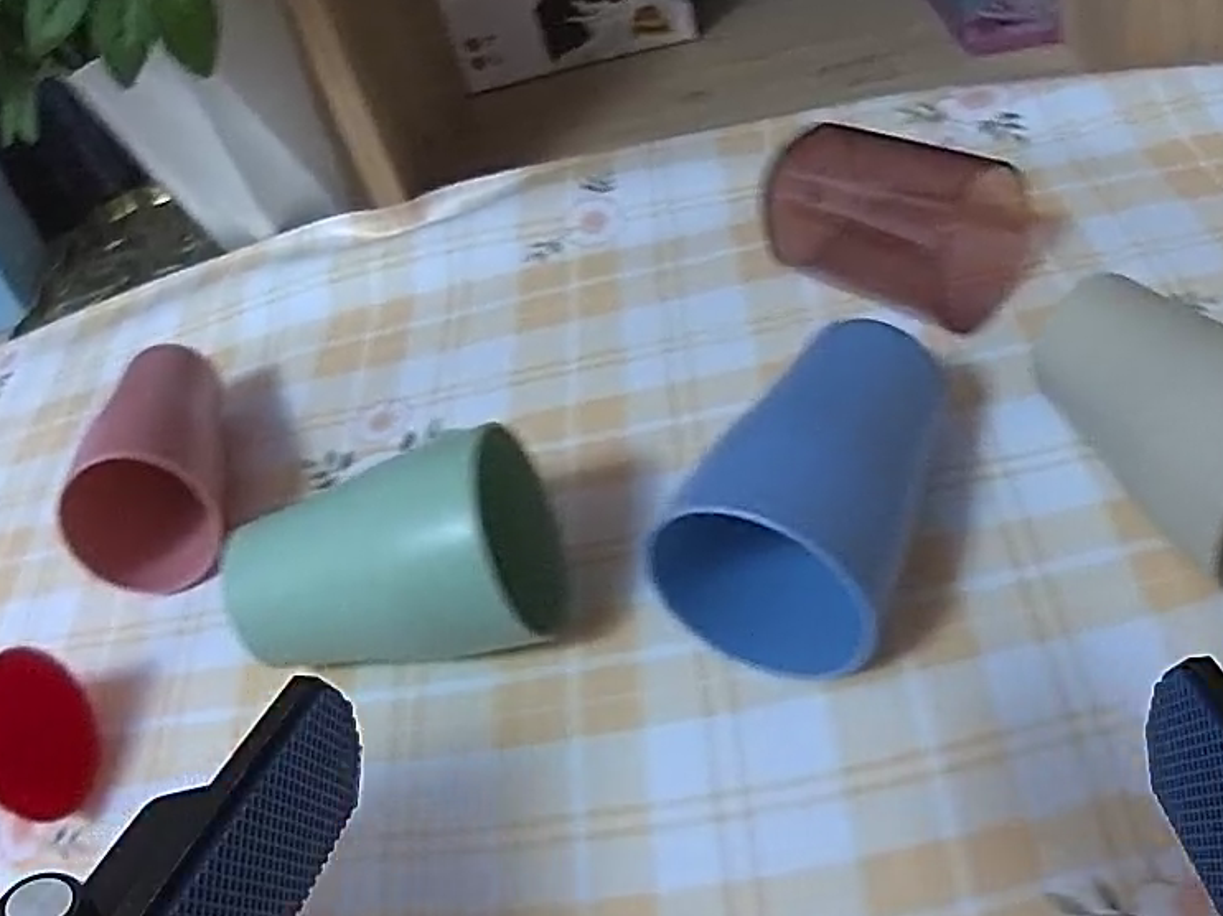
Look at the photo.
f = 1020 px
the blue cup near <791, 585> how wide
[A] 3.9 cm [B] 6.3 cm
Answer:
B
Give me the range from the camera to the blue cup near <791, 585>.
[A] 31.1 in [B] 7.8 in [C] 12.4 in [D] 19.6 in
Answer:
C
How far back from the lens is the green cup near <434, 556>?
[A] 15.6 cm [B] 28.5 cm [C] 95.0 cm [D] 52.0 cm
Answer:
B
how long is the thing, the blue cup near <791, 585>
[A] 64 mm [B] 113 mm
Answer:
B
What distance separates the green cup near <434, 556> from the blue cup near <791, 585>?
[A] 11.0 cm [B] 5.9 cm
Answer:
A
